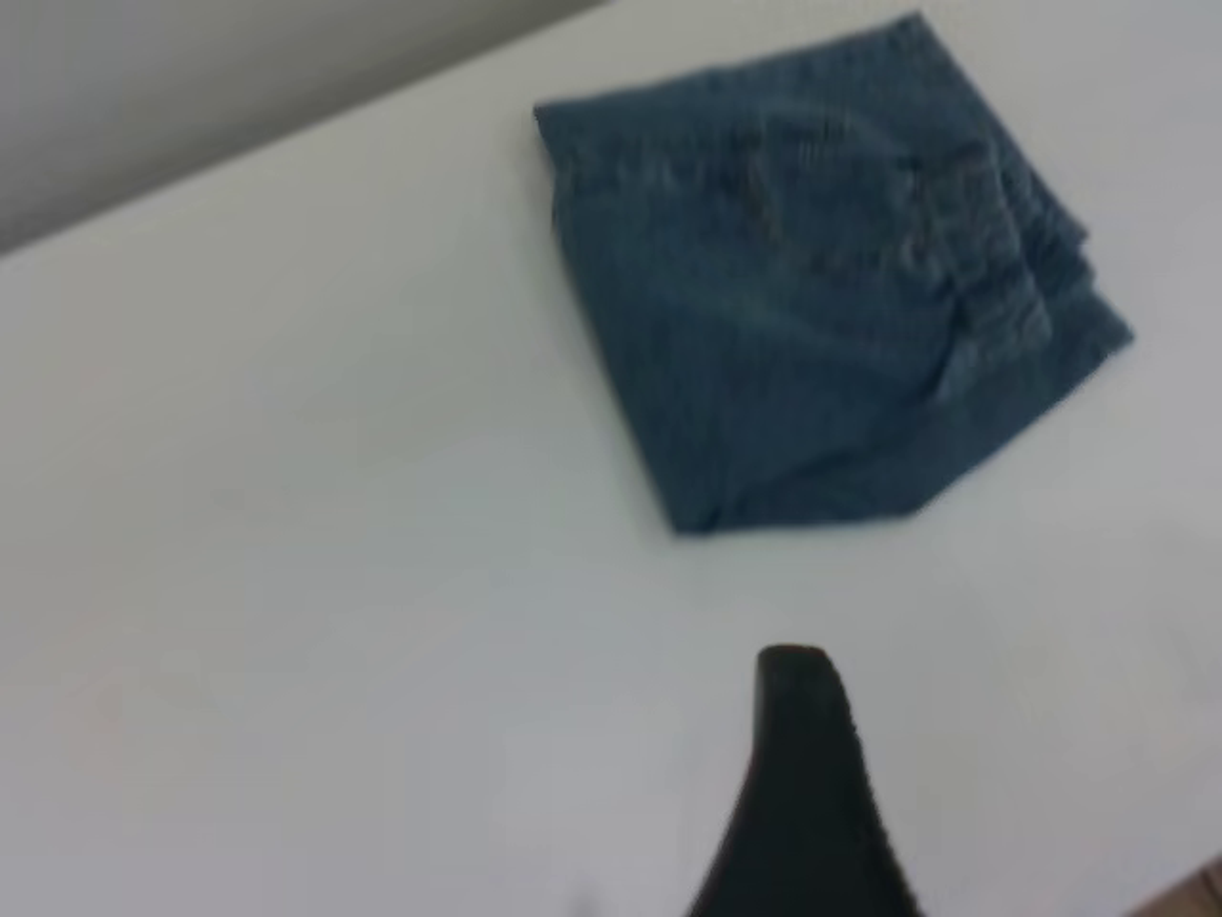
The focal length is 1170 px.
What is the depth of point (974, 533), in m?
0.608
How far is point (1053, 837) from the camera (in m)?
0.554
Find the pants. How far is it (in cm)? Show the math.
Pixel: (802, 287)
Edges: (602, 358), (1042, 182)
Size in the image = sqrt((1042 - 602)**2 + (358 - 182)**2) = 474 px
True size ~ 26.9 cm
Depth = focal length * true size / size in the image = 1170 * 26.9 / 474 = 66.4 cm
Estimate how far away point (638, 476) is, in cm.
61.4
